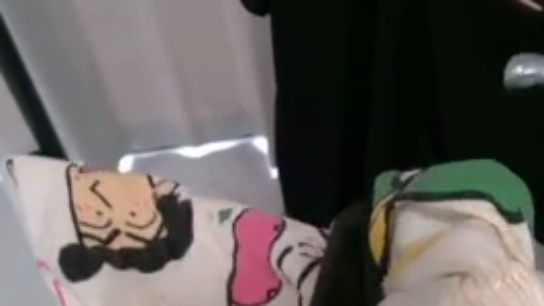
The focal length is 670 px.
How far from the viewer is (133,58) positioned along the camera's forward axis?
4.557 ft

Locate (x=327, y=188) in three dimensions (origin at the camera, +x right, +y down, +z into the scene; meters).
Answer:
(0.072, 0.047, 0.851)

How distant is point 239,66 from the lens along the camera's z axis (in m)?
1.45

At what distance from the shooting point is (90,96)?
1.43m

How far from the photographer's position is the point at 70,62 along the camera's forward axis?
1.36 meters

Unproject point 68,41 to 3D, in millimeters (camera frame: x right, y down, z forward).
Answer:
(-382, -205, 1323)

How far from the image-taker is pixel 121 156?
5.172ft

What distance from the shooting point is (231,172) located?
157.2 centimetres

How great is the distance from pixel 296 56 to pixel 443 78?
18.9cm

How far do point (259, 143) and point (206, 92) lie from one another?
0.19 m

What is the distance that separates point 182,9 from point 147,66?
15.8 centimetres

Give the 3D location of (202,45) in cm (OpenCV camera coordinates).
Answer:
(-13.6, -21.2, 139.1)

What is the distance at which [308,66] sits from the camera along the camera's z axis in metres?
0.73

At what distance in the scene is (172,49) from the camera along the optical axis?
1384 millimetres

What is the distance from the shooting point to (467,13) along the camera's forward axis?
547 mm
